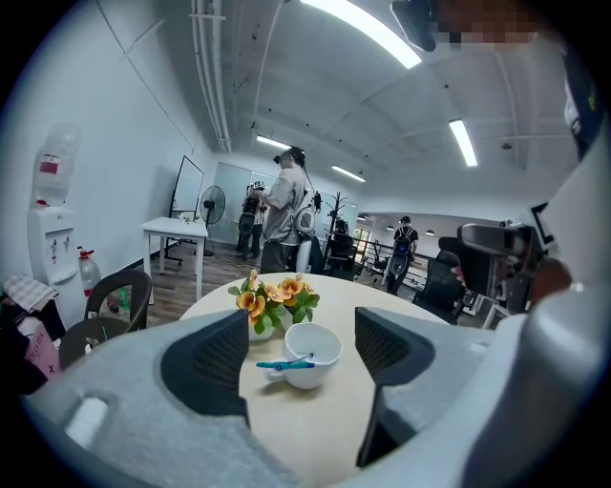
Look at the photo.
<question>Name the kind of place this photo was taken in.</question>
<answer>An indoor office or workshop space</answer>
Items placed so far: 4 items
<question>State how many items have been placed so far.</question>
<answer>4 items</answer>
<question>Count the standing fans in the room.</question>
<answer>There is one standing fan.</answer>
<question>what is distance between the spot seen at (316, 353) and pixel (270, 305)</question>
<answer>0.14 m</answer>
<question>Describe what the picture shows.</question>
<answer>A gripper reaches over a round table holding a white cup with a blue item and some orange flowers, while people stand in a large room behind it.</answer>
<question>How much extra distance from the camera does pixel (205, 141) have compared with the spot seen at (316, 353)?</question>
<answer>2.47 m</answer>
